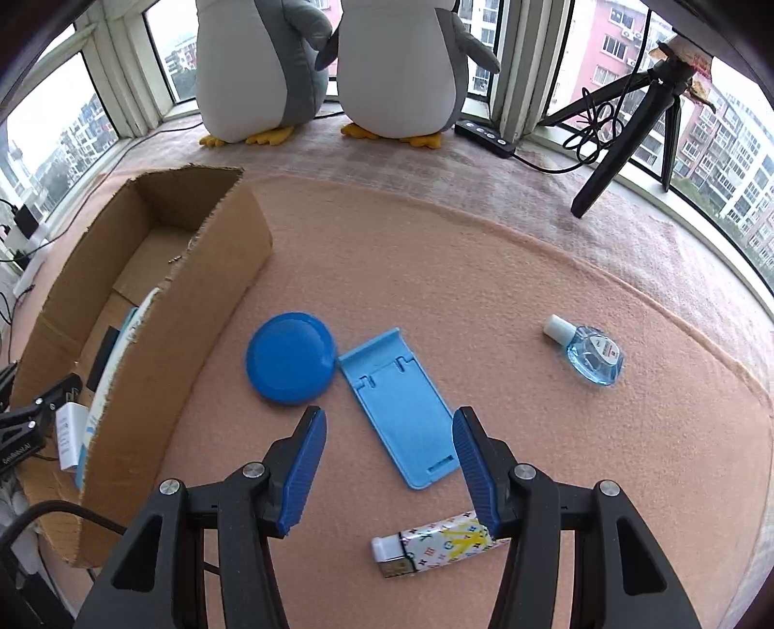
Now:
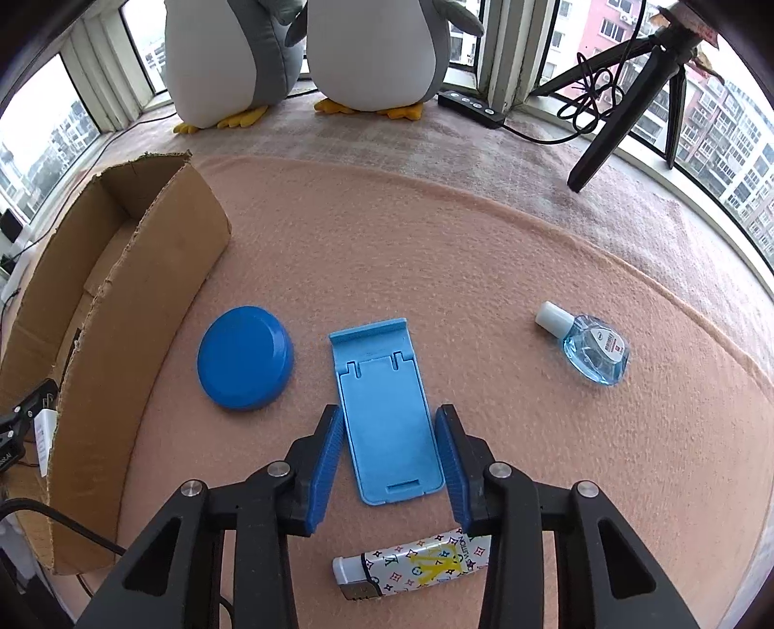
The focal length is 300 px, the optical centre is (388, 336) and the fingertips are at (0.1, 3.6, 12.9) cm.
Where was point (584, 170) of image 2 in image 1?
[586, 197]
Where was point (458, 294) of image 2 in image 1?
[478, 308]
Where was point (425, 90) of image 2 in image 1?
[446, 120]
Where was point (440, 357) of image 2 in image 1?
[465, 360]
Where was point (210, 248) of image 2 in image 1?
[255, 258]
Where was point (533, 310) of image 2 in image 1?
[541, 322]
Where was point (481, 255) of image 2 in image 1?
[496, 274]
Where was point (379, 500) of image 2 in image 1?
[425, 481]
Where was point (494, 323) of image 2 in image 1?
[509, 332]
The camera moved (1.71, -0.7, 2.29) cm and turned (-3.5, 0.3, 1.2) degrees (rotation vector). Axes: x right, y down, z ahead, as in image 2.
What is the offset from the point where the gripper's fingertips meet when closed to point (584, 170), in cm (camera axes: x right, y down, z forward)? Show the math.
In image 1: (586, 197)
Lens distortion: too large to triangulate
Estimated depth: about 16.7 cm
Right of the camera: about 15.0 cm
Down from the camera: about -12.7 cm
Offset = (right, down, depth) - fingertips = (15.0, -12.7, 16.7) - (0.1, 3.6, 12.9) = (14.9, -16.3, 3.8) cm
Would closing now pinch that exact spot? no
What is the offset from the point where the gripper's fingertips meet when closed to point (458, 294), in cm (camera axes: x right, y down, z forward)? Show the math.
In image 1: (478, 308)
Lens distortion: too large to triangulate
Estimated depth: about 14.8 cm
Right of the camera = (x - centre x) * depth / focal length = (458 - 388) * 14.8 / 300 = 3.5 cm
Down from the camera = (y - centre y) * depth / focal length = (294 - 336) * 14.8 / 300 = -2.1 cm
Offset = (right, down, depth) - fingertips = (3.5, -2.1, 14.8) - (0.1, 3.6, 12.9) = (3.4, -5.7, 1.9) cm
Would closing now pinch that exact spot? no
